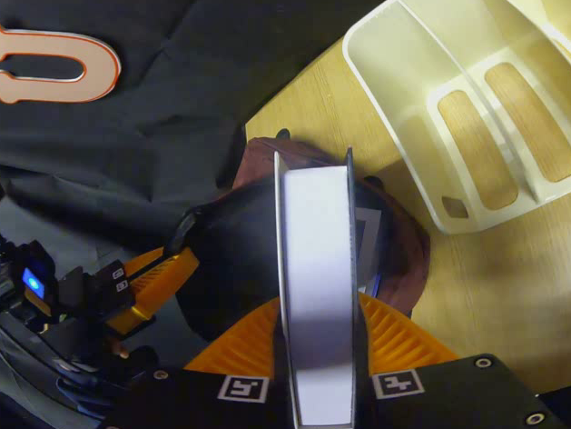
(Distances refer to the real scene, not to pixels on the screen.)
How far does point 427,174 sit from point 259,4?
0.38 m

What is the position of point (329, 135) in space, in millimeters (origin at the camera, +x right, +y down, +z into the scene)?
(83, -167, 527)

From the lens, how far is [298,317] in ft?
0.40

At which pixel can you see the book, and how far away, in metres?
(316, 289), 0.120 metres

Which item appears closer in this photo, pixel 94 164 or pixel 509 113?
pixel 509 113

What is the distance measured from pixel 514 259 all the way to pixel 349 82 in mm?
440

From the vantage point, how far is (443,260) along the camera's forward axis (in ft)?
1.12

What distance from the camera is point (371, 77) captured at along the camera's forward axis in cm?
26.2

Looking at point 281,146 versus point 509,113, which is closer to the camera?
point 509,113

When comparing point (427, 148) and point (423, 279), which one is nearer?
point (427, 148)

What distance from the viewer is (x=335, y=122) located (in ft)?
1.70

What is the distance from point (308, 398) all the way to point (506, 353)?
1.035 feet

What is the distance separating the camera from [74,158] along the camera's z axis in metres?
0.64

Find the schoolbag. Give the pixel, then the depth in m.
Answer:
(402, 243), 0.340 m

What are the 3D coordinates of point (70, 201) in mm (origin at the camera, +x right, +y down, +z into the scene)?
(-620, -18, 672)

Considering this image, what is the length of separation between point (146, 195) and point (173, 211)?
95mm

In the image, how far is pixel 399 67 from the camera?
0.928 feet

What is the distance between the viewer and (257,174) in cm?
50.7

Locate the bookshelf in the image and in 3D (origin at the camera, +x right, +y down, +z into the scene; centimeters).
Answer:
(523, 63), at (29.5, -20.2, 22.2)

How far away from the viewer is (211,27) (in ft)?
1.20
